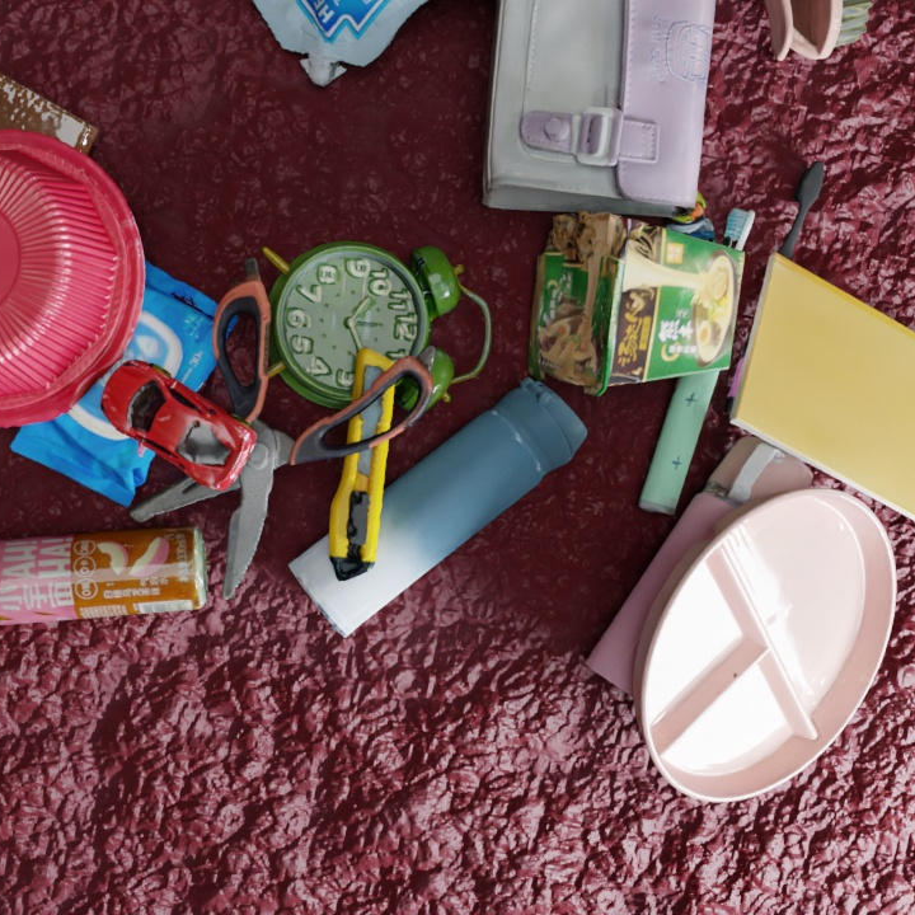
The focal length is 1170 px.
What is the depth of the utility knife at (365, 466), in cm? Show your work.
Opposite edges: (374, 351), (345, 580)
Physical span across the view ≈ 14.9 cm
Apparent span = √((374 − 345)² + (580 − 351)²) = 231 px
Distance = focal length × physical span ÷ apparent span = 1170 × 14.9 ÷ 231 = 75.5 cm
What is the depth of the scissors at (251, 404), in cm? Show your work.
Opposite edges: (223, 593), (436, 386)
Physical span across the view ≈ 19.0 cm
Apparent span = √((436 − 223)² + (593 − 386)²) = 297 px
Distance = focal length × physical span ÷ apparent span = 1170 × 19.0 ÷ 297 = 74.8 cm
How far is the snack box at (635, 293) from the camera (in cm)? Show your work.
Opposite edges: (533, 301), (739, 301)
Physical span across the view ≈ 13.7 cm
Apparent span = 739 − 533 = 206 px
Distance = focal length × physical span ÷ apparent span = 1170 × 13.7 ÷ 206 = 77.8 cm
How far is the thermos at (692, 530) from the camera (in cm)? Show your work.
Opposite edges: (784, 452), (594, 673)
Physical span across the view ≈ 20.0 cm
Apparent span = √((784 − 594)² + (673 − 452)²) = 291 px
Distance = focal length × physical span ÷ apparent span = 1170 × 20.0 ÷ 291 = 80.4 cm
